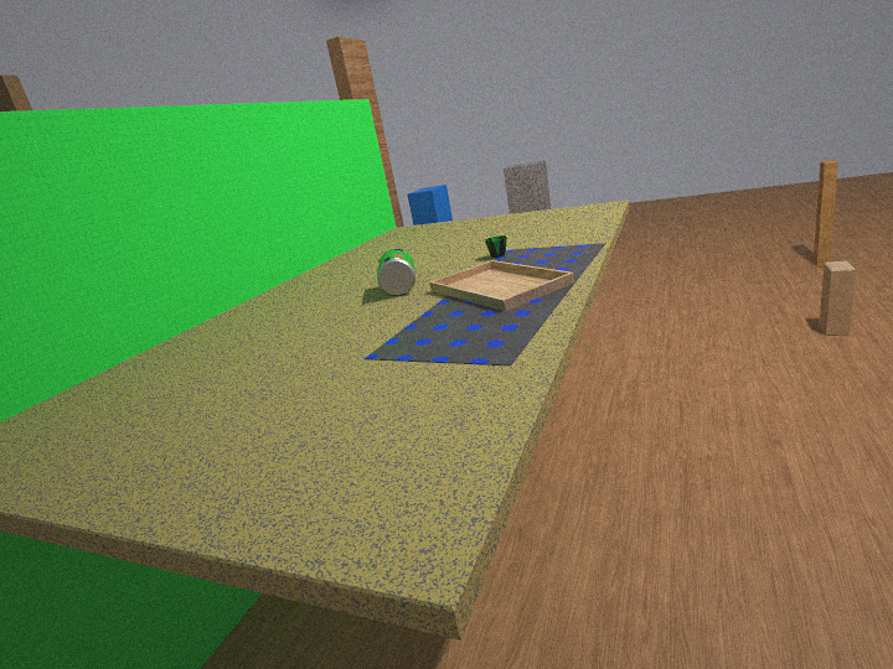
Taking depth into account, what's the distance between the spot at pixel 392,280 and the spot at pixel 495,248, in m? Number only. 0.272
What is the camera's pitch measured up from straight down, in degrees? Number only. 69
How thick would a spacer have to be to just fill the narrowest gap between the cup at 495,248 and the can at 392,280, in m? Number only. 0.173
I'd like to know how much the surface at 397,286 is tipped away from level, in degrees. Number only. 90
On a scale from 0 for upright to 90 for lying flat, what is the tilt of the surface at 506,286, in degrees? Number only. 90
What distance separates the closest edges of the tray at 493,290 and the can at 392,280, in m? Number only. 0.030
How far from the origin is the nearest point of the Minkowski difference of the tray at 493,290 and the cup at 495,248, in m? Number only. 0.089
